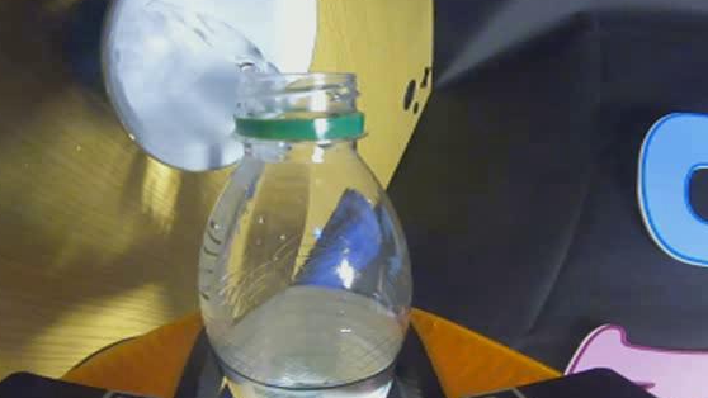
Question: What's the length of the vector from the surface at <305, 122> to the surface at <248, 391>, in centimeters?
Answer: 8.8 cm

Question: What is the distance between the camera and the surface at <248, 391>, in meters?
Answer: 0.108 m

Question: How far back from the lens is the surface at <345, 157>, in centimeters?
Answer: 10.2 cm

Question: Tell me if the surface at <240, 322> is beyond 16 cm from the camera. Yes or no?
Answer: no

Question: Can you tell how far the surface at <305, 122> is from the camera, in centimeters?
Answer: 9.1 cm

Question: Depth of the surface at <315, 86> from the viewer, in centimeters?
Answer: 9.1 cm

